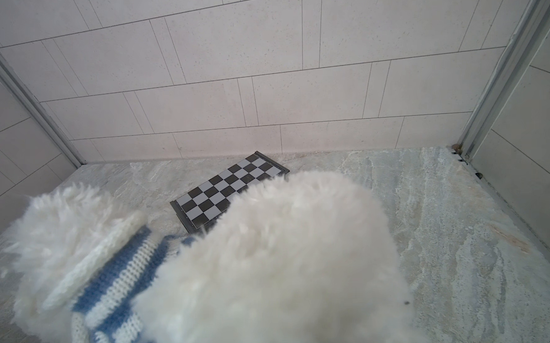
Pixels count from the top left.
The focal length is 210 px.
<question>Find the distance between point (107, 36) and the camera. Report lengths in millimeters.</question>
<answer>503 millimeters.</answer>
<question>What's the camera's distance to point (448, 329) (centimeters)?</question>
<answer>27.1 centimeters.</answer>
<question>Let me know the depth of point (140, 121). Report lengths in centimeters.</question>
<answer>62.6 centimeters.</answer>
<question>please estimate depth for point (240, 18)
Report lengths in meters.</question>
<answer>0.466 meters.</answer>
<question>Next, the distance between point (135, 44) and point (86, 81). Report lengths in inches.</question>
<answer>7.9 inches.</answer>
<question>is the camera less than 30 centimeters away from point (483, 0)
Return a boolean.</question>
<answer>False</answer>
